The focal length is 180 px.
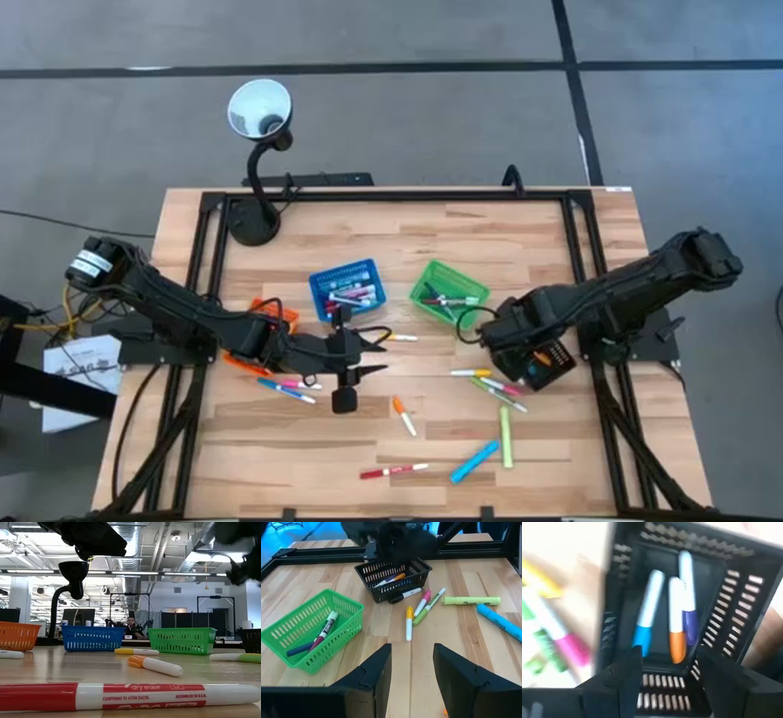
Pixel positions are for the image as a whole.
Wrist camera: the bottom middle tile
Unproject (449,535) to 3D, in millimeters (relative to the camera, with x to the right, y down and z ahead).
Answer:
(158, -230, 474)

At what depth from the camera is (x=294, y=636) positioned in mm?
346

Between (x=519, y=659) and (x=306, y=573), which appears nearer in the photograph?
(x=519, y=659)

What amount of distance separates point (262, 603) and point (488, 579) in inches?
22.78

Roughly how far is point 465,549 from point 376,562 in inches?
11.00

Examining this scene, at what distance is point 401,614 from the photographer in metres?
0.379

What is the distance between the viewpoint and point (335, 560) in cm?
56.7

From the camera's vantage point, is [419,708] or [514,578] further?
[514,578]

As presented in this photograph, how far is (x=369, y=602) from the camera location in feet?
1.365

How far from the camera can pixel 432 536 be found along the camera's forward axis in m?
0.273

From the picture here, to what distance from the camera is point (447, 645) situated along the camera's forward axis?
312 millimetres

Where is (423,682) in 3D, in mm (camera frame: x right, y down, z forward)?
(49, 97, 270)

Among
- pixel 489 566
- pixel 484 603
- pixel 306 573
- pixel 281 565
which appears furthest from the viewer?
pixel 281 565

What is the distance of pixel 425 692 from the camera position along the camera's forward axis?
0.851 ft

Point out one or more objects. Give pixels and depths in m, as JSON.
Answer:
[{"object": "green basket", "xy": [293, 640], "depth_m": 0.345}]

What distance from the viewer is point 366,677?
0.064 metres

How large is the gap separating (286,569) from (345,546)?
211 mm

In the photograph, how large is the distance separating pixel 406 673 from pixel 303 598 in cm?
33.5
